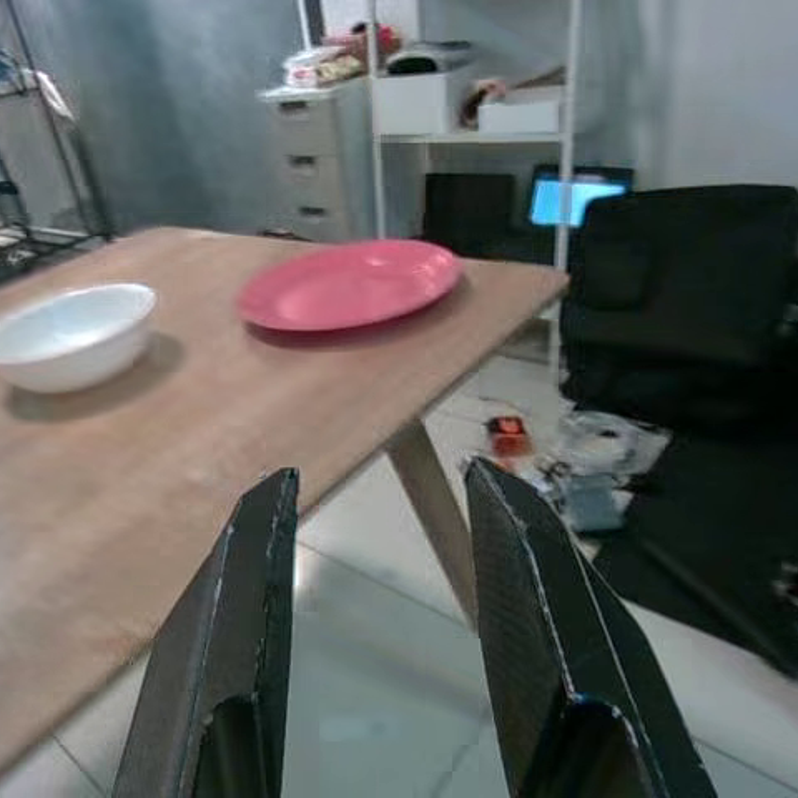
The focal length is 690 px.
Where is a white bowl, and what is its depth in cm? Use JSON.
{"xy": [25, 341], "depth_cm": 59.3}
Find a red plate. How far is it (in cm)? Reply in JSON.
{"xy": [361, 283], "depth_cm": 64.1}
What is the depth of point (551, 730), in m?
0.067
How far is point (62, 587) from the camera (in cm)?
36.2
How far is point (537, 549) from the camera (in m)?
0.080
